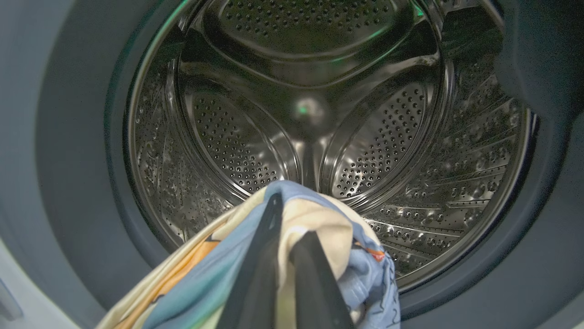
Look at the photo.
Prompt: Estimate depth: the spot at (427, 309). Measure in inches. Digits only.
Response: 8.3

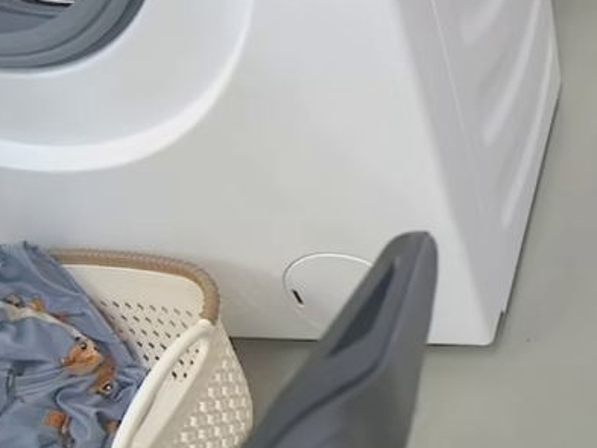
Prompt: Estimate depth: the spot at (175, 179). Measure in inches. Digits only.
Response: 23.7

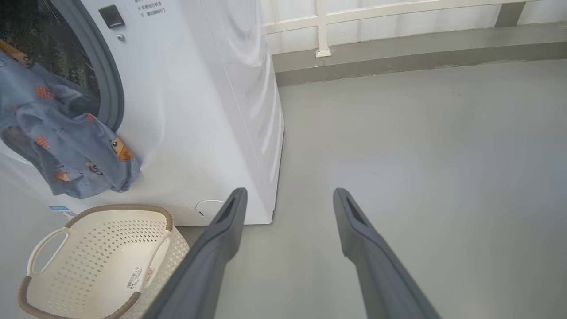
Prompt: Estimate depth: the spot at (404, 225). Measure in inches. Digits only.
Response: 18.7

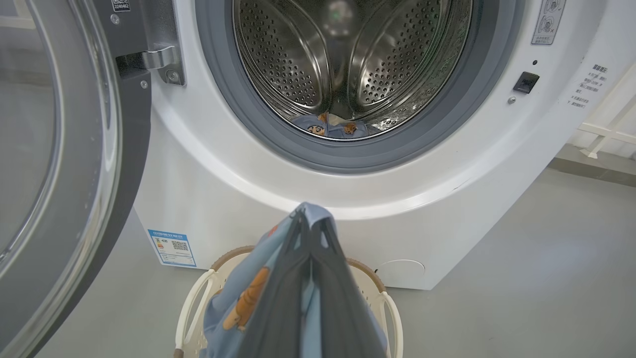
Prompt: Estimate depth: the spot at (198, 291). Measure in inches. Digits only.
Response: 13.3

